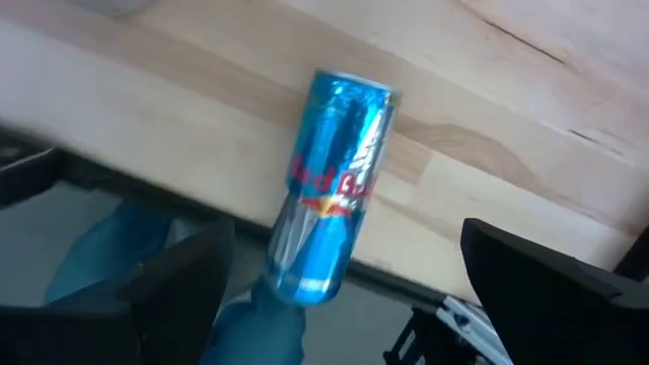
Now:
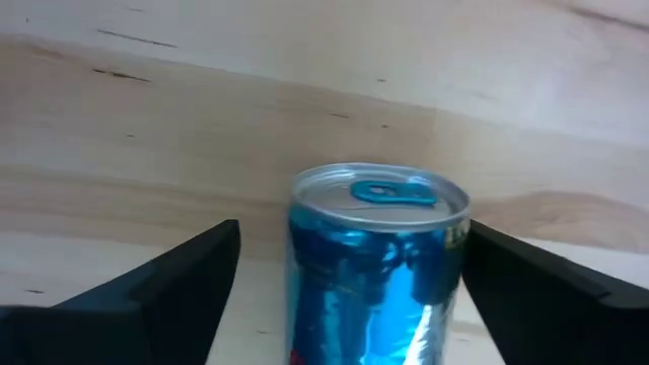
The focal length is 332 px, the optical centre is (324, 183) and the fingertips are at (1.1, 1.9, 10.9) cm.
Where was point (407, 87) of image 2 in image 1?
[389, 41]
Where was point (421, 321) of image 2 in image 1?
[369, 133]
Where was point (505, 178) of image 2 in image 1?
[432, 110]
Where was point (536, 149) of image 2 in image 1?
[453, 96]
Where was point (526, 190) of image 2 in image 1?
[444, 120]
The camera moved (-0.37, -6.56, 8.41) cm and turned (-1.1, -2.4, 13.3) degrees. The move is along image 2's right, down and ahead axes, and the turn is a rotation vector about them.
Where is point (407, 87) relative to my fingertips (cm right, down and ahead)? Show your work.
Same point in image 1: (389, 41)
Lens distortion: small
Without the rotation = (389, 41) rotated by (1.1, 2.4, -13.3) degrees = (368, 19)
Parallax in y = 19 - 87 = -68 px
Pixels from centre = 19 - 183 = -164 px
Depth = (focal length * move down - pixels from centre * move ahead) / parallax = (332 * (-6.56) - (-164) * 8.41) / (-68) = (-2177.92 - (-1379.24)) / (-68) = -798.68 / (-68) = 11.7 cm
Right of the camera = (x - centre x) * depth / focal length = (407 - 324) * 11.7 / 332 = 2.9 cm
Down from the camera = (y - centre y) * depth / focal length = (87 - 183) * 11.7 / 332 = -3.4 cm
From the fingertips = (right, down, depth) - fingertips = (2.9, -3.4, 11.7) - (1.1, 1.9, 10.9) = (1.8, -5.3, 0.8) cm
Would the fingertips close on that exact spot? no
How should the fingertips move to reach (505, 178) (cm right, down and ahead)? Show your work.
Same point in image 1: (432, 110)
Lens distortion: small
Without the rotation = (432, 110) rotated by (1.1, 2.4, -13.3) degrees = (427, 77)
Parallax in y = 77 - 178 = -101 px
Pixels from centre = 77 - 183 = -106 px
Depth = (focal length * move down - pixels from centre * move ahead) / parallax = (332 * (-6.56) - (-106) * 8.41) / (-101) = (-2177.92 - (-891.46)) / (-101) = -1286.46 / (-101) = 12.7 cm
Right of the camera = (x - centre x) * depth / focal length = (505 - 324) * 12.7 / 332 = 6.9 cm
Down from the camera = (y - centre y) * depth / focal length = (178 - 183) * 12.7 / 332 = -0.2 cm
From the fingertips = (right, down, depth) - fingertips = (6.9, -0.2, 12.7) - (1.1, 1.9, 10.9) = (5.8, -2.1, 1.8) cm
Would the fingertips close on that exact spot? no
